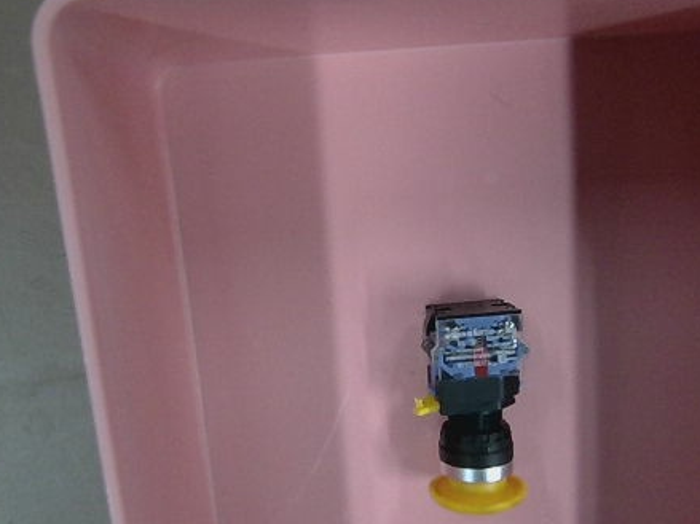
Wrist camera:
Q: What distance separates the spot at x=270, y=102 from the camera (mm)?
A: 281 millimeters or so.
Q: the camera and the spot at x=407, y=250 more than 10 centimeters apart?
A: Yes.
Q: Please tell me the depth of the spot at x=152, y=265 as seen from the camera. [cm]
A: Depth: 25.4 centimeters.
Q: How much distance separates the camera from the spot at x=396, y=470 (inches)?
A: Its depth is about 12.1 inches.
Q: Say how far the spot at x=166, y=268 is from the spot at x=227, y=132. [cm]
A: I get 5.5 centimeters.
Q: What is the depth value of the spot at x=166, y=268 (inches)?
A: I'd estimate 10.8 inches.
